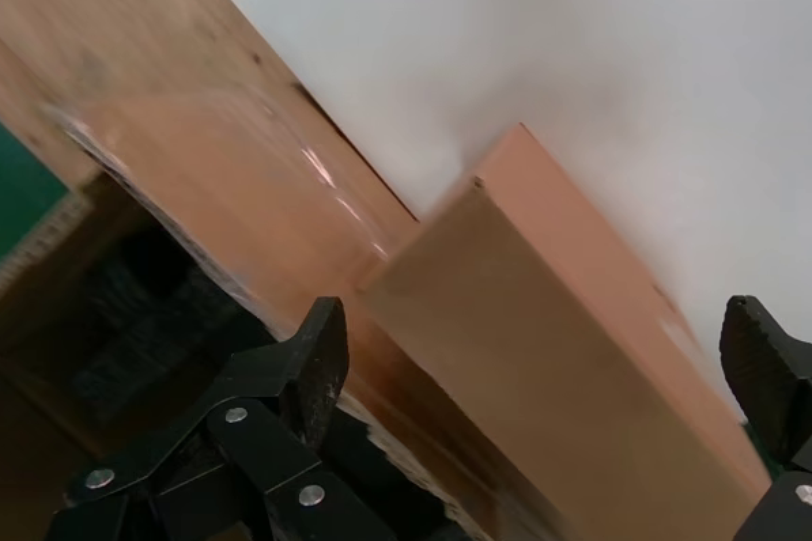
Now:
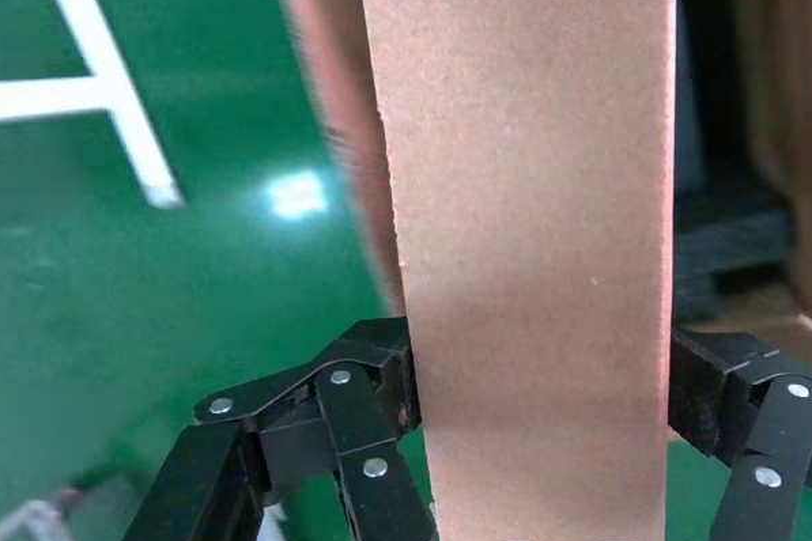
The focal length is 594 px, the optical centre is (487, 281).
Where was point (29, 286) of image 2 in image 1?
out of view
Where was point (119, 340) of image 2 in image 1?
out of view
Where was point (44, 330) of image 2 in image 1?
out of view
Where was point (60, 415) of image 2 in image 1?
out of view
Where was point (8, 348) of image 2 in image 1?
out of view
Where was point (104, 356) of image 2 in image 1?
out of view
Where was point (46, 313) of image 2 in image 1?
out of view
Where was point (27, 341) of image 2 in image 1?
out of view
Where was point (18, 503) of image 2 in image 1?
out of view
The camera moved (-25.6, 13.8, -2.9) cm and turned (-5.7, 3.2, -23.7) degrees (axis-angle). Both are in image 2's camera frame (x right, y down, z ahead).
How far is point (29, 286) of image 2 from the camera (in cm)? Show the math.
Same point in image 1: out of view, so can't triangulate
Depth ≈ 127.1 cm
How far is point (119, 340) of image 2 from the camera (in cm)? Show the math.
Same point in image 1: out of view, so can't triangulate
Depth ≈ 130.1 cm
